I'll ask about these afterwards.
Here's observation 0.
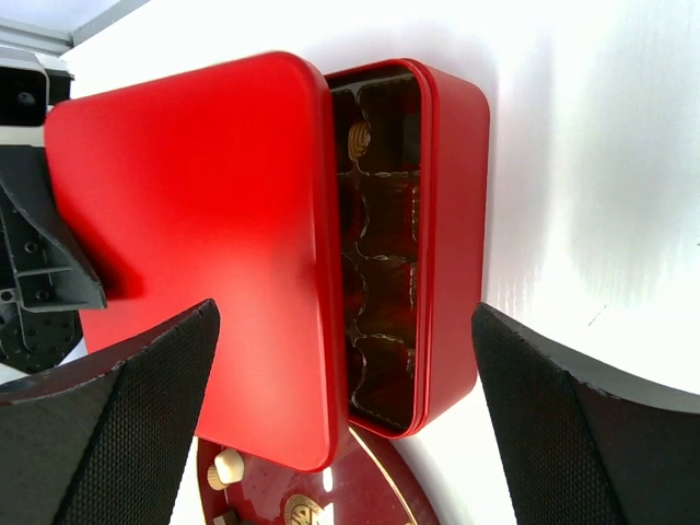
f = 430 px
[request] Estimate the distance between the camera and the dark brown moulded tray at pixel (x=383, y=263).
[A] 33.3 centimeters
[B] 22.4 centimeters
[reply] [B] 22.4 centimeters
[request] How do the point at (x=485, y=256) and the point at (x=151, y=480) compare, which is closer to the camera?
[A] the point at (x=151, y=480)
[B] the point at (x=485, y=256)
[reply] [A] the point at (x=151, y=480)
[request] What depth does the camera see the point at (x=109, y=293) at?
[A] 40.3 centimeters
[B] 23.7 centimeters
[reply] [B] 23.7 centimeters
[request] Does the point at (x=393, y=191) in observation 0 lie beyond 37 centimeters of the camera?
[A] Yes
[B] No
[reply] [B] No
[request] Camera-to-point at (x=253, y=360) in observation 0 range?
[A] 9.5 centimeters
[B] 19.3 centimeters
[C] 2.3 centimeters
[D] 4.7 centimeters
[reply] [B] 19.3 centimeters
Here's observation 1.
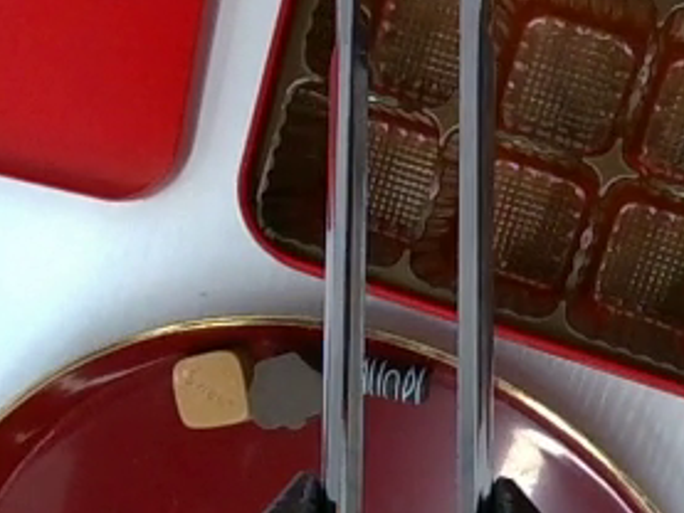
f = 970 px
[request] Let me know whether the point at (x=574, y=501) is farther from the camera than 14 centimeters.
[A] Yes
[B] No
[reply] [A] Yes
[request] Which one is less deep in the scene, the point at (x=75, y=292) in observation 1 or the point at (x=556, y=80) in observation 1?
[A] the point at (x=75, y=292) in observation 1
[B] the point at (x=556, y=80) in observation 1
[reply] [B] the point at (x=556, y=80) in observation 1
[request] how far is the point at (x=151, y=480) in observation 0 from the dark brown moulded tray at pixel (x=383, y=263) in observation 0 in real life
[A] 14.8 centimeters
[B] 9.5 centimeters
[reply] [A] 14.8 centimeters
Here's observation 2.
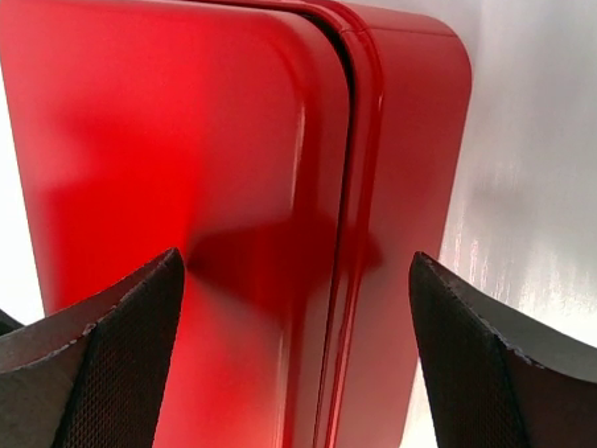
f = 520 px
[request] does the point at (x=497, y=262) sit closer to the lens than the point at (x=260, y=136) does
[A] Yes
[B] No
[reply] [B] No
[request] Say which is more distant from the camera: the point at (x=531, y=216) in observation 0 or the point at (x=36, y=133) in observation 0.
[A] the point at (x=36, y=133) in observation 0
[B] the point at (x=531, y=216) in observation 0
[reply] [A] the point at (x=36, y=133) in observation 0
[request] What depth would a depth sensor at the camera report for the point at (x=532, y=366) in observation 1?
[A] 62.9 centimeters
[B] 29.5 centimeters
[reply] [B] 29.5 centimeters
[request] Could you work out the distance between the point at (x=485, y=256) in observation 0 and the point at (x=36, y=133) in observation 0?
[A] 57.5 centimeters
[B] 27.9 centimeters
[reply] [B] 27.9 centimeters
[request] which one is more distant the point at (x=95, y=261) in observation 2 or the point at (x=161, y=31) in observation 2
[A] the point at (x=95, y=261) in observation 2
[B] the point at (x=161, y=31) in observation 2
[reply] [A] the point at (x=95, y=261) in observation 2
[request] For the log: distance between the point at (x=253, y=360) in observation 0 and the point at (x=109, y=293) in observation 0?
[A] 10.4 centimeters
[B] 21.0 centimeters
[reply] [A] 10.4 centimeters
